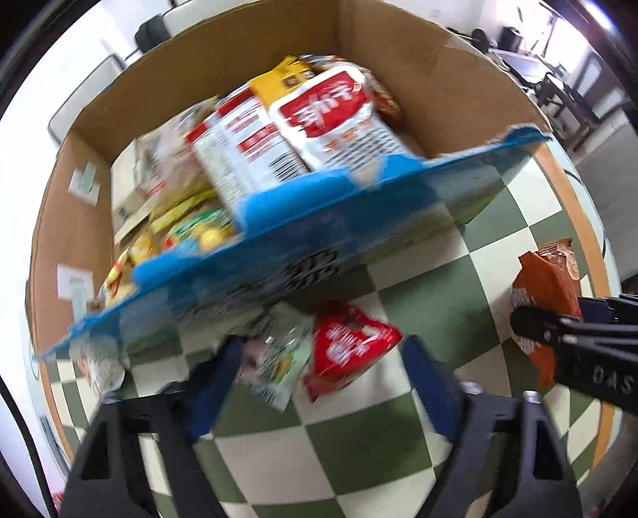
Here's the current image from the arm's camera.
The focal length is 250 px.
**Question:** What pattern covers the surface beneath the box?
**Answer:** It has a checkered pattern of green and off-white squares.

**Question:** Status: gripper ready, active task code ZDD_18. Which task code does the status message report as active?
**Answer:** The active task code is ZDD_18.

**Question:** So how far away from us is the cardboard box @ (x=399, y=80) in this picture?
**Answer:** Estimated at 13.0 centimeters.

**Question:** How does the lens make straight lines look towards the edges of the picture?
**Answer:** Curved, as with a wide-angle lens

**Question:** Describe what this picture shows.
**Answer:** An open cardboard box full of packaged snacks sits on a round checkered table, with more packets lying in front of it and black gripper parts in the foreground.

